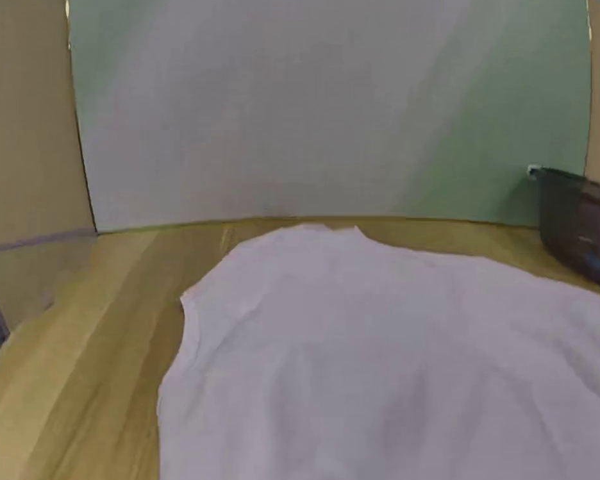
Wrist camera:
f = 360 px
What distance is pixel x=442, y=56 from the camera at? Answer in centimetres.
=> 66.4 cm
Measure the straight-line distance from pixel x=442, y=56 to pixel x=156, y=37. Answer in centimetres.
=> 54.1 cm
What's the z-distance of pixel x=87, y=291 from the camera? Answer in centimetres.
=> 47.1 cm
